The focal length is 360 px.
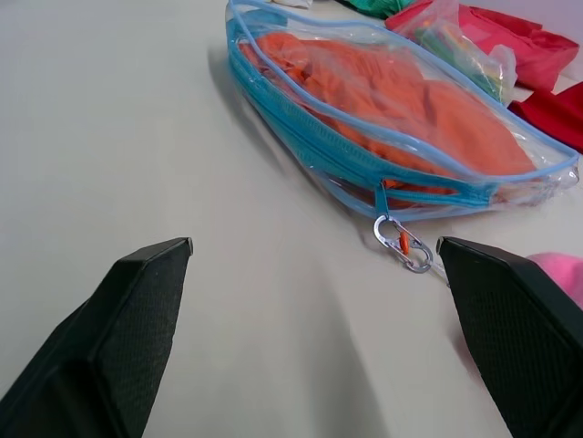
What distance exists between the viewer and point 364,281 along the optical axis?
166 mm

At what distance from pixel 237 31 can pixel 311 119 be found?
0.107 metres

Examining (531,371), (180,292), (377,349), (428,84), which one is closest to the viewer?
(531,371)

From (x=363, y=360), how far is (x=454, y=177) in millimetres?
104

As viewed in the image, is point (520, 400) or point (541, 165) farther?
point (541, 165)

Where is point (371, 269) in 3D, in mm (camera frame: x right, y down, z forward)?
(40, 24, 172)

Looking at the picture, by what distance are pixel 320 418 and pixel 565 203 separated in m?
0.271

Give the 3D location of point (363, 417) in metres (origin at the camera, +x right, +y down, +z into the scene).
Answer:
(0.025, 0.066, 0.119)

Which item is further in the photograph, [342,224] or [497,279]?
[342,224]

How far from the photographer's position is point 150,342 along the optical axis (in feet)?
0.238

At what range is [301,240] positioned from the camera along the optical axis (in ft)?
0.584

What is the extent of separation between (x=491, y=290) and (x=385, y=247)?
0.363 feet

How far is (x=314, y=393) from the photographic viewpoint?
12.2cm

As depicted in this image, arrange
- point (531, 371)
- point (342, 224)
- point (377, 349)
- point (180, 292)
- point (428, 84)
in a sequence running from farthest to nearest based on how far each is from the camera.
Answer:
point (428, 84) > point (342, 224) > point (377, 349) > point (180, 292) > point (531, 371)

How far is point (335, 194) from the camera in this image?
0.198 metres

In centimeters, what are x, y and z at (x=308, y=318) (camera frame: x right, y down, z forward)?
(0.9, 4.0, 14.4)

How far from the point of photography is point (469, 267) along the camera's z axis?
0.085 meters

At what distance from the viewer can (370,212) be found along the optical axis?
0.610ft

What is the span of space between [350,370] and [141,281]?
9.1 cm

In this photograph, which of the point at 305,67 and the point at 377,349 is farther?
the point at 305,67

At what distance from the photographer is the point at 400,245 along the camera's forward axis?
18.2 cm

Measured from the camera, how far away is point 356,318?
149mm
